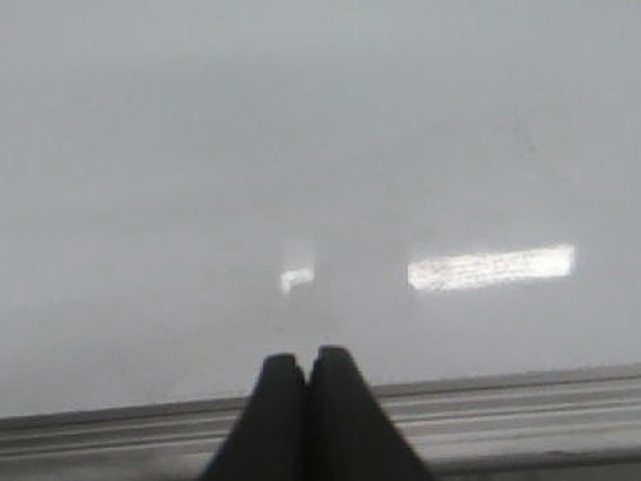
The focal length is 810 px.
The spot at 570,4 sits 17.7 cm from the camera.
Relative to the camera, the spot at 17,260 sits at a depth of 19.3 cm.
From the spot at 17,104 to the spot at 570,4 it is 12.8 cm.
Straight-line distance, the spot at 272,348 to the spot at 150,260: 3.5 cm.
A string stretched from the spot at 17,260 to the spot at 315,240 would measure 7.1 cm.
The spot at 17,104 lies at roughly 18.9 cm from the camera.
